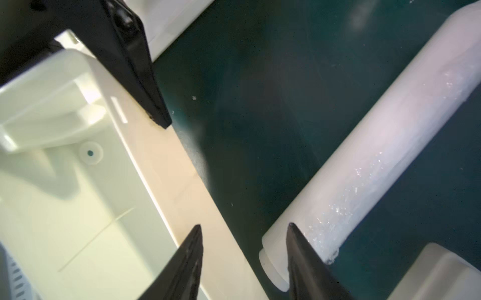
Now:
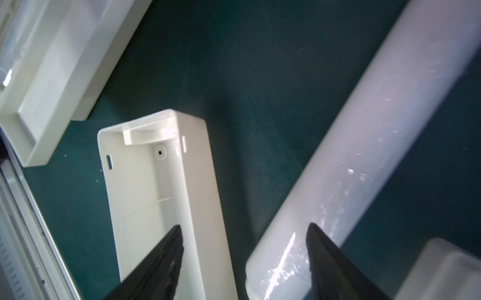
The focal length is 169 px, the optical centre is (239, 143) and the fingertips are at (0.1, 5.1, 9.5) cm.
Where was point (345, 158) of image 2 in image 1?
[356, 165]
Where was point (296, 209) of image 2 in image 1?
[309, 201]
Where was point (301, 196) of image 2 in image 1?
[315, 191]
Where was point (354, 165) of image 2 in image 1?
[363, 170]
